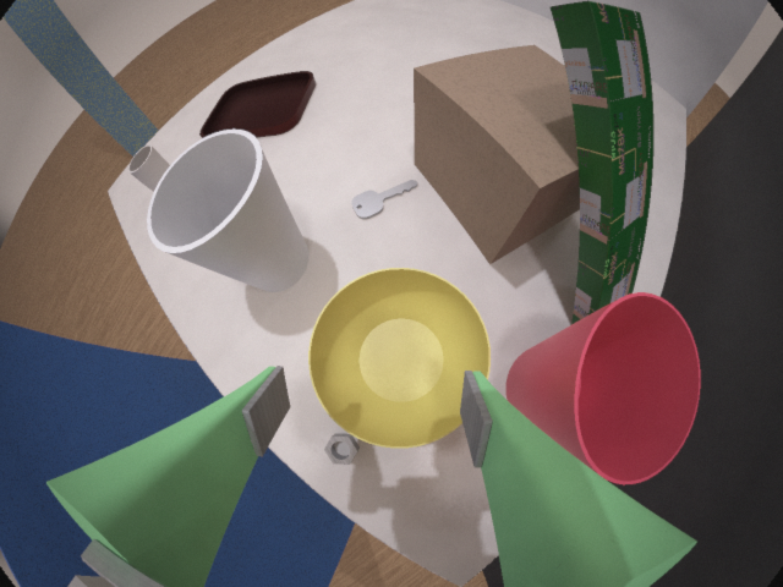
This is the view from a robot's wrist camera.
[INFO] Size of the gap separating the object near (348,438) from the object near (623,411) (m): 0.10
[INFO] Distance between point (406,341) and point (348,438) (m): 0.07
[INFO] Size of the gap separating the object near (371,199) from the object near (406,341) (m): 0.07
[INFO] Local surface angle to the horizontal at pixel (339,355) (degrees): 54
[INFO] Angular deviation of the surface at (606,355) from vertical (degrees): 6
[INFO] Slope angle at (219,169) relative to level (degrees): 84
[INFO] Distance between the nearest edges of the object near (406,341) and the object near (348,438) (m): 0.02
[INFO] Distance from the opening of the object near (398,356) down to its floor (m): 0.04
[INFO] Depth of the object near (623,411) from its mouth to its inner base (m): 0.10
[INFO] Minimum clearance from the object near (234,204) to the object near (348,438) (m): 0.11
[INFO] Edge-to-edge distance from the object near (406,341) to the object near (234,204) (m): 0.04
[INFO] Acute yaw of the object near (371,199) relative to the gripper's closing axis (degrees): 27
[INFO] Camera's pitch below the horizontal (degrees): 74
